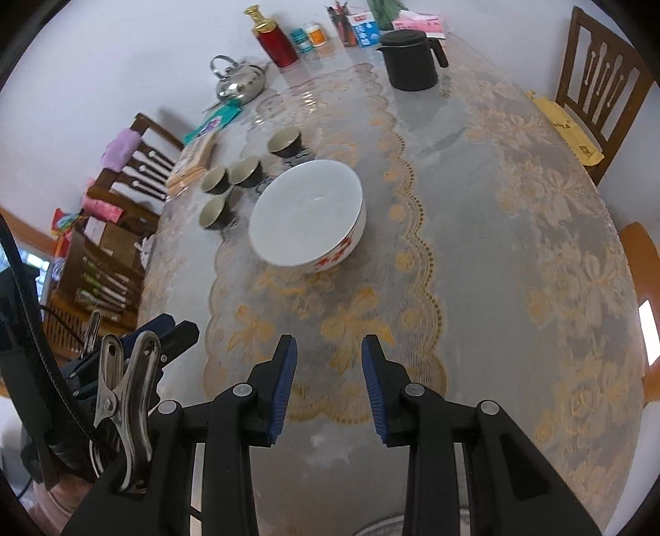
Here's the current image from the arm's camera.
**What's the depth of the surface at (333, 309) in this frame? Write numbers in words.**
twenty-six centimetres

**Estimate the real-world distance between the surface at (264, 436) and the surface at (432, 345). Write numbers in words.**
nineteen centimetres

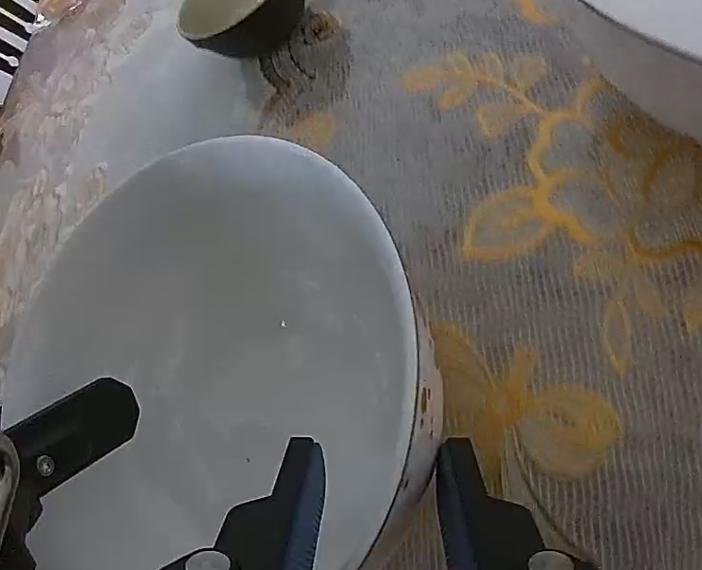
**What's the depth of the surface at (181, 569) in this frame? Write numbers in words.**
seven centimetres

**Estimate the real-world distance between the surface at (122, 158) and the surface at (19, 166). Write numbers in words.**
twelve centimetres

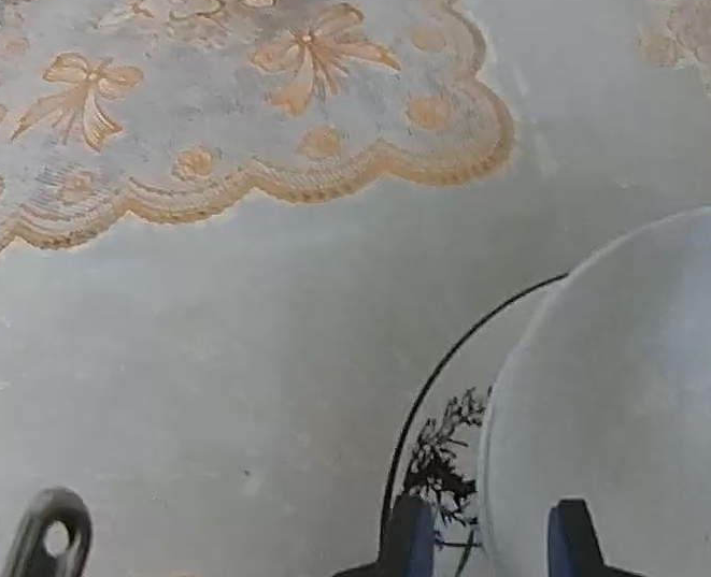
**What's the depth of the surface at (683, 190) in this frame? Write numbers in words.**
twenty-eight centimetres

**Estimate the real-world distance between the surface at (683, 190) and the surface at (4, 24). Write numbers in words.**
forty-two centimetres

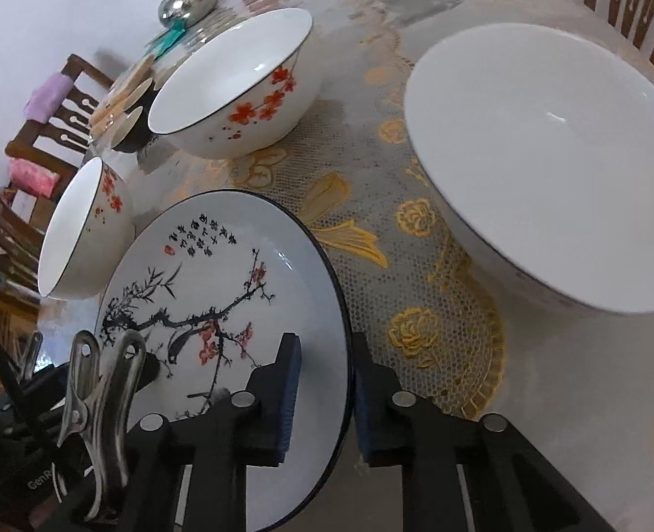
**What's the depth of the surface at (89, 232) in this frame? Write numbers in words.**
sixteen centimetres

**Estimate the real-world distance between the surface at (211, 284) and the surface at (557, 387). Write numbers in words.**
eighteen centimetres

